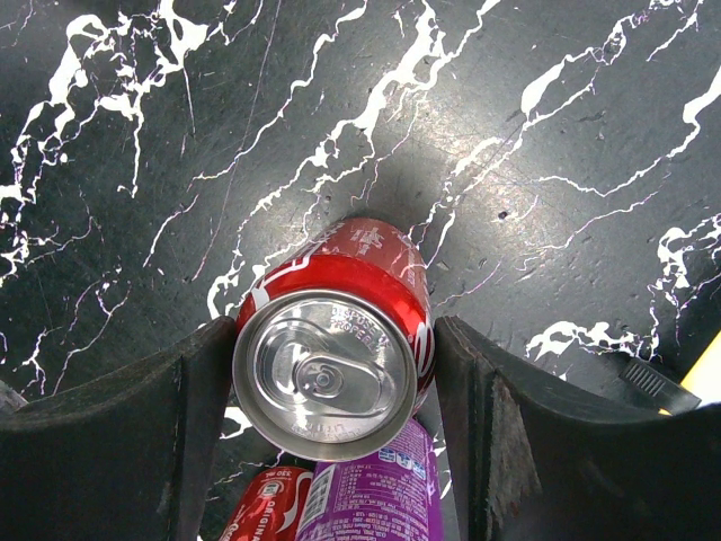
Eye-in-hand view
Now determine: point (479, 366) or point (625, 34), which is farther from the camera?
point (625, 34)
Depth of point (88, 126) from the viewer? Answer in cm.
23.4cm
Tell me how far into the scene point (339, 80) sits, measured from the camera. Answer in cm.
21.5cm
What depth does the camera see point (632, 257) at? Answer in cm.
21.9cm
So how far is point (625, 34) from point (428, 419)? Answer in cm.
19.9cm
Checking: how far is point (428, 419) from my camera right now? Answer in cm.
10.4cm
